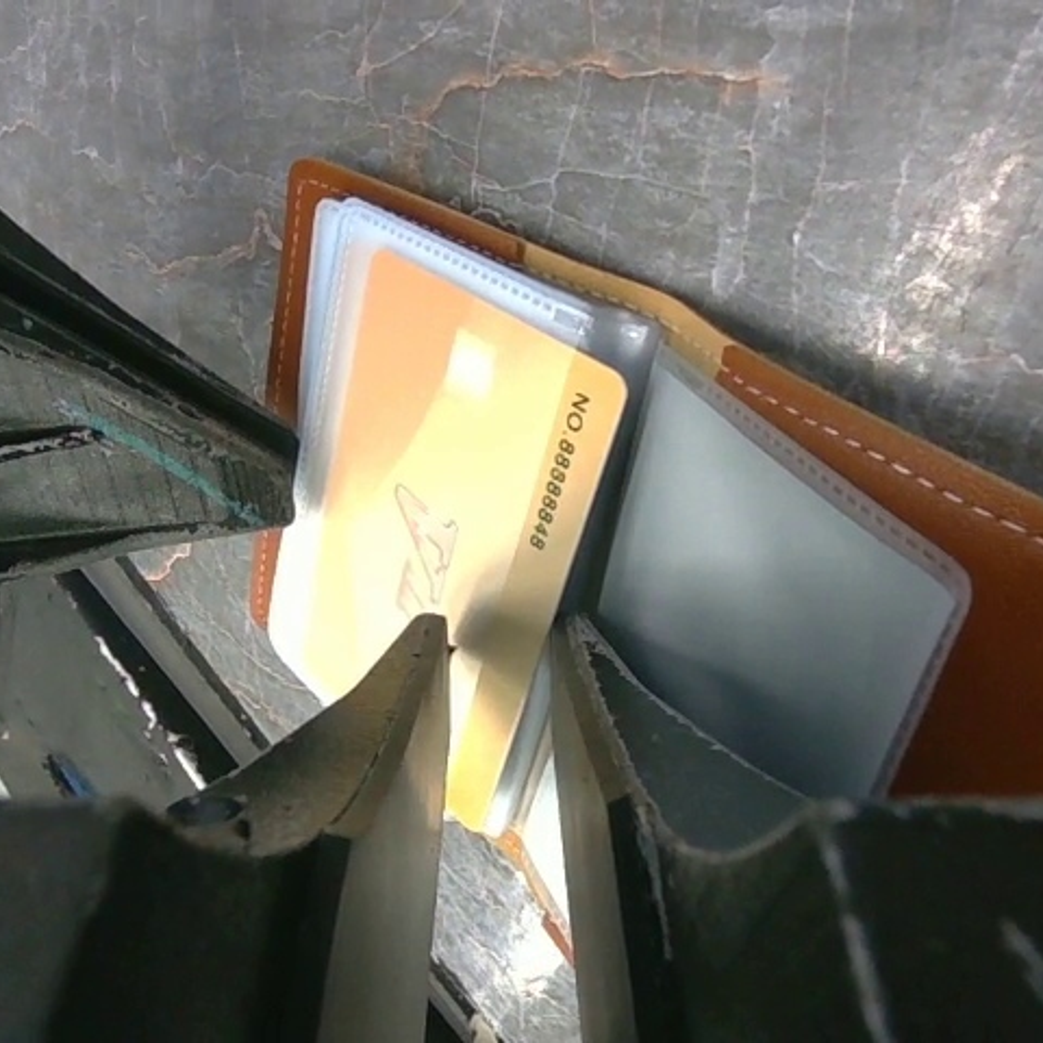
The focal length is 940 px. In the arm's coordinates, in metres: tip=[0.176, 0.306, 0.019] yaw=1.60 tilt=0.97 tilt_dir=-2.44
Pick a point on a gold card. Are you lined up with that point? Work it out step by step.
Gold card: pixel (440, 479)
Going straight down, the gripper lands at: (500, 632)
Error right in the image: about -0.010 m
Error up in the image: about 0.024 m
Image right, in the arm's axes = (cos(yaw), sin(yaw)) = (cos(1.60), sin(1.60)) = (-0.029, 1.000)
Image up, in the arm's axes = (-sin(yaw), cos(yaw)) = (-1.000, -0.029)
Move = error right * image right + error up * image up = -0.010 * (-0.029, 1.000) + 0.024 * (-1.000, -0.029) = (-0.024, -0.011) m
Target = tip + move = (0.176, 0.306) + (-0.024, -0.011) = (0.152, 0.295) m
Distance to move = sqrt((-0.024)^2 + (-0.011)^2) = 0.026 m
Lined up (within 0.02 m)? 0.026 >= 0.02, so no
